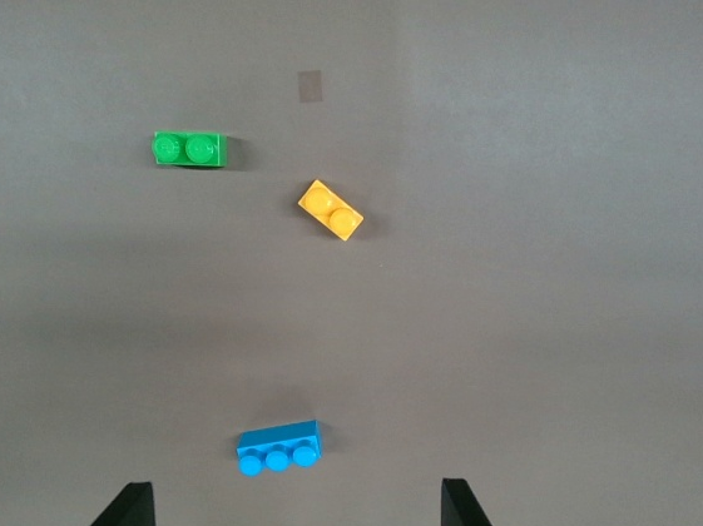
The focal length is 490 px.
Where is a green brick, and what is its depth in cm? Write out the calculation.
Pixel: (194, 149)
Endpoints: (153, 149), (226, 149)
Size in pixels = 226 − 153 = 73 px
Physical size ≈ 6.9 cm
Depth = focal length × physical size ÷ size in pixels = 490 × 6.9 ÷ 73 = 46.3 cm
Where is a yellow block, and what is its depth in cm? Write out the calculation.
Pixel: (320, 201)
Endpoints: (307, 191), (354, 229)
Size in pixels = √((354 − 307)² + (229 − 191)²) = 60 px
Physical size ≈ 6.0 cm
Depth = focal length × physical size ÷ size in pixels = 490 × 6.0 ÷ 60 = 49.0 cm
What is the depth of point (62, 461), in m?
0.607
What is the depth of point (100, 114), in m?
0.499
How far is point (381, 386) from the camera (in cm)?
58.5
